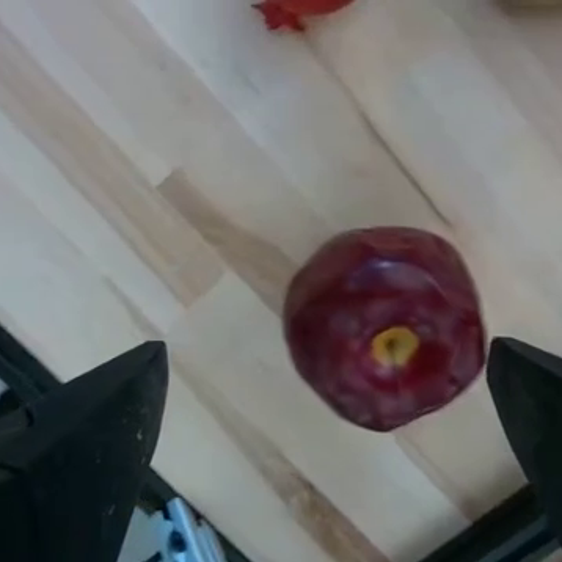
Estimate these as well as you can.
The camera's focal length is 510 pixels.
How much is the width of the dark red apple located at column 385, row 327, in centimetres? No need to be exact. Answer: 6
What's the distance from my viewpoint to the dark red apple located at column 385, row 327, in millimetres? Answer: 149
